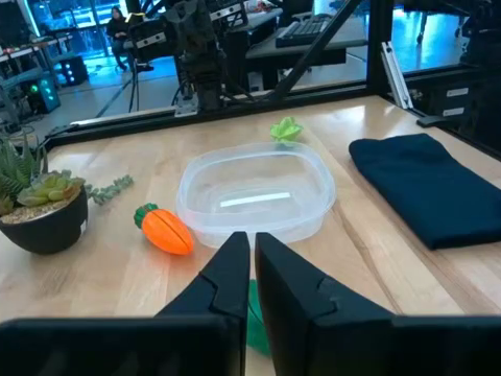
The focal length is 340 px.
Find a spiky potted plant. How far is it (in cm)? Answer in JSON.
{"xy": [36, 197], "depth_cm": 37.4}
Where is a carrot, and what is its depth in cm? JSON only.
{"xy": [161, 225], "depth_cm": 35.8}
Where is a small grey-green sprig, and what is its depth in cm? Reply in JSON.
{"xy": [105, 193], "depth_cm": 49.9}
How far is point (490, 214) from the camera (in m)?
0.323
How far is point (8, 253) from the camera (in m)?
0.416
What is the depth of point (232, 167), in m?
0.463
